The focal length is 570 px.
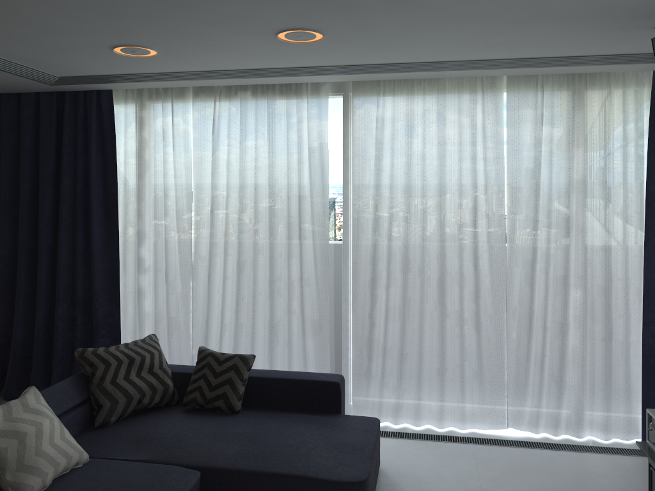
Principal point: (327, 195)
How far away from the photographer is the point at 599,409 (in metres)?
3.93

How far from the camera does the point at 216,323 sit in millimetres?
4493

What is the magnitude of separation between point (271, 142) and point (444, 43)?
5.47 feet

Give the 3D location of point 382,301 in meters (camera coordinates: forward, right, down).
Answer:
(4.22, 0.41, 0.80)

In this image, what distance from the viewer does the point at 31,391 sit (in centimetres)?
290

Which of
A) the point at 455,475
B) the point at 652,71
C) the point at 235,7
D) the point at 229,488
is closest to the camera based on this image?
the point at 235,7

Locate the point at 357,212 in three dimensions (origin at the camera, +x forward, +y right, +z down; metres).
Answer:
(4.22, 0.23, 0.13)

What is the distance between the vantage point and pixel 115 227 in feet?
15.0

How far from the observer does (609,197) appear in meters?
3.88

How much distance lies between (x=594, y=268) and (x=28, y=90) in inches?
179

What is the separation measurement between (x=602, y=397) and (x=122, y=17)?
3.86 meters

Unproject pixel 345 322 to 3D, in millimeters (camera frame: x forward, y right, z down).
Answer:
(4365, 141, 985)

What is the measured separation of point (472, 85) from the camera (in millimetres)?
4057

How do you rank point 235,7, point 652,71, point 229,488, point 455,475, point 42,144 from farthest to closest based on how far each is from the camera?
point 42,144
point 652,71
point 455,475
point 229,488
point 235,7

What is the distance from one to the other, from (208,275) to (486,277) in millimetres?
2107

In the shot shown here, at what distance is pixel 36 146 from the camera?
471cm

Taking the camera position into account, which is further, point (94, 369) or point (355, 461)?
point (94, 369)

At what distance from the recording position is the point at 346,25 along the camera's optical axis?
2832 millimetres

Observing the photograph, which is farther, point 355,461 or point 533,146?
point 533,146

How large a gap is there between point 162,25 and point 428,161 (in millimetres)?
2145

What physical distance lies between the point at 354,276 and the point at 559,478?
1.82 m

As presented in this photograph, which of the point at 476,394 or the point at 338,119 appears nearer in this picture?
the point at 476,394

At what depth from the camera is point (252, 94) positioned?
4458 mm
